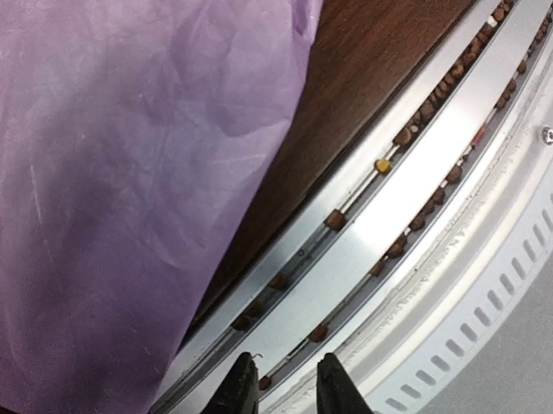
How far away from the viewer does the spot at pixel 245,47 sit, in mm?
98
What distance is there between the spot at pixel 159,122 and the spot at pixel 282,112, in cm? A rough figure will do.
5
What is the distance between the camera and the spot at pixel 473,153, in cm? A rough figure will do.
11
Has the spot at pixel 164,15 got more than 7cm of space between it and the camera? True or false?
true
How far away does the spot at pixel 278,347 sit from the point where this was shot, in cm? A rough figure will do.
12
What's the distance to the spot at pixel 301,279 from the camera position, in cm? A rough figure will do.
12
